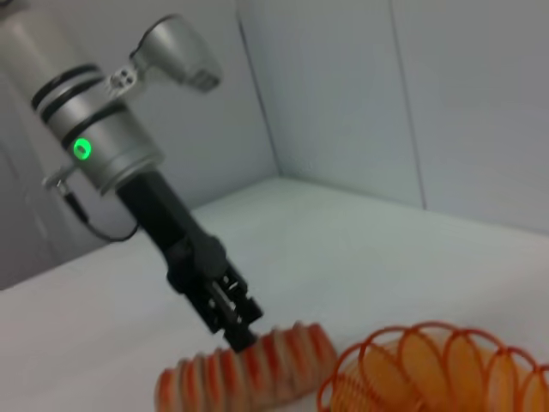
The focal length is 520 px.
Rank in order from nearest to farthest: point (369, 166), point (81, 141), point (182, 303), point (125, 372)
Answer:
point (81, 141)
point (125, 372)
point (182, 303)
point (369, 166)

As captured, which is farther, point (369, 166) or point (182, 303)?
point (369, 166)

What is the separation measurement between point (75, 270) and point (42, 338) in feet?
0.69

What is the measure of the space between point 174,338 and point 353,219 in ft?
0.98

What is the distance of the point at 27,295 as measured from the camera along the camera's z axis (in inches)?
30.70

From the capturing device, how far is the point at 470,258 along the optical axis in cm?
53.8

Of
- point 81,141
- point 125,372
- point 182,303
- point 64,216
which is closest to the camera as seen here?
point 81,141

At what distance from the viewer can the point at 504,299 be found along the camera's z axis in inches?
17.99

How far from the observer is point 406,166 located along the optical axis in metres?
0.68

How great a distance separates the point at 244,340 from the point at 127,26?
2.161 feet

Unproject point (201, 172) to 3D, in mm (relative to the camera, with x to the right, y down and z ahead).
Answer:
(-148, -64, 973)

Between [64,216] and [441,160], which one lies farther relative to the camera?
[64,216]

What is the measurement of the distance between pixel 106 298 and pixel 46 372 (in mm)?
152

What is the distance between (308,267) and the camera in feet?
2.03

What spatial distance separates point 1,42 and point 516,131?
0.45 m

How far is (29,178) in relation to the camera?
3.048 ft

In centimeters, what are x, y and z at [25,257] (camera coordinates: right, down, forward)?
(-50.8, 10.1, 104.6)

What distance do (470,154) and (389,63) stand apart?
0.15 meters

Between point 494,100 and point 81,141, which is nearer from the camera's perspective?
point 81,141

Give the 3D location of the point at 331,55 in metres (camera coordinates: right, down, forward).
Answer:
(0.072, -0.214, 0.735)

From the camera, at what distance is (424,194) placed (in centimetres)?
67.6

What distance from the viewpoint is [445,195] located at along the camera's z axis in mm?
640

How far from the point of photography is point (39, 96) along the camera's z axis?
347 millimetres
